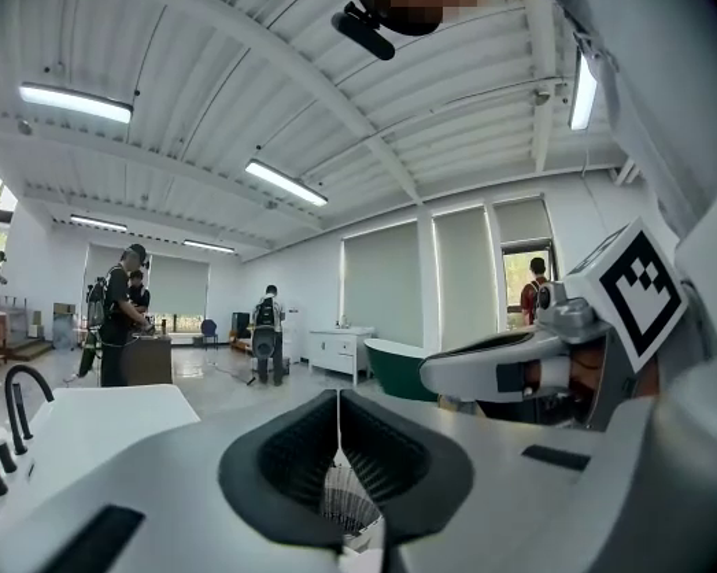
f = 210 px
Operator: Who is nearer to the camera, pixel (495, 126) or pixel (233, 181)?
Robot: Pixel (495, 126)
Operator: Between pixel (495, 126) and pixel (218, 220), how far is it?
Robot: Approx. 4.59 m
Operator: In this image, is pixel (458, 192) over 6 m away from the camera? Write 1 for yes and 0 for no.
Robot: 0
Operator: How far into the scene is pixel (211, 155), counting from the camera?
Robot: Approx. 1.88 m
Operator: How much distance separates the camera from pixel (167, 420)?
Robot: Approx. 0.58 m
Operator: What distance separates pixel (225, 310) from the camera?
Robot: Approx. 4.73 m
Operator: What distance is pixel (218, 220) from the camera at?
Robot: Approx. 3.47 m
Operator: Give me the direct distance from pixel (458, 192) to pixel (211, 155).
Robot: Approx. 3.38 m
